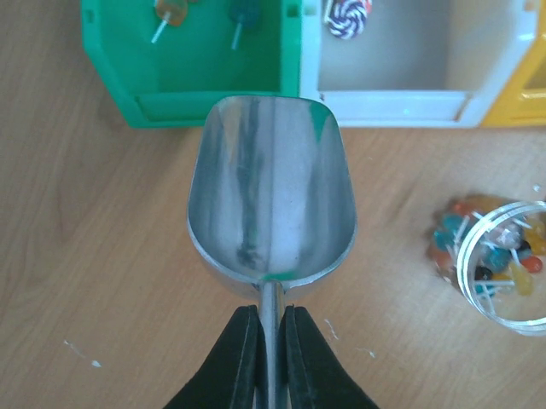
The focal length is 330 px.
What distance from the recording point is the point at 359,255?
0.27 m

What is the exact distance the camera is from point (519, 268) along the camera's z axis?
9.58 inches

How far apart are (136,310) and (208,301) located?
0.07m

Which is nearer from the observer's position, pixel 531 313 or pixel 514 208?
pixel 514 208

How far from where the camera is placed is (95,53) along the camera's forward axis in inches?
7.28

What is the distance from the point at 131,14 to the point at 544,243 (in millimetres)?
334

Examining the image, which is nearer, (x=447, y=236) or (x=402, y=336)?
(x=447, y=236)

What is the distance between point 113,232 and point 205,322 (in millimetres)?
110

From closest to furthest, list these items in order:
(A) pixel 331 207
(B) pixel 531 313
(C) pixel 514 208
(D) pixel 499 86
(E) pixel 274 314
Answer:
(E) pixel 274 314 → (A) pixel 331 207 → (D) pixel 499 86 → (C) pixel 514 208 → (B) pixel 531 313

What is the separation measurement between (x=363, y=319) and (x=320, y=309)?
0.04 metres

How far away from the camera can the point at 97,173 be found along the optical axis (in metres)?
0.28

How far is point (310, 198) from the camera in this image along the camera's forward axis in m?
0.12

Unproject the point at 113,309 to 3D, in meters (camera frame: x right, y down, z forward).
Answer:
(-0.138, 0.091, 0.291)

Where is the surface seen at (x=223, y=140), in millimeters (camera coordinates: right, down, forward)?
(-17, -25, 125)

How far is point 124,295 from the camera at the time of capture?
0.948 feet

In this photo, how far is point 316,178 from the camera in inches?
4.68

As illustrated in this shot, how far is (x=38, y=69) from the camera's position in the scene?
0.877 feet

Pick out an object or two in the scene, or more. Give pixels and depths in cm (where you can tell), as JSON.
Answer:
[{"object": "clear jar", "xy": [499, 260]}, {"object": "empty metal scoop", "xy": [271, 213], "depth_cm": 11.4}, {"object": "green bin", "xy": [205, 51], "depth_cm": 25.5}]
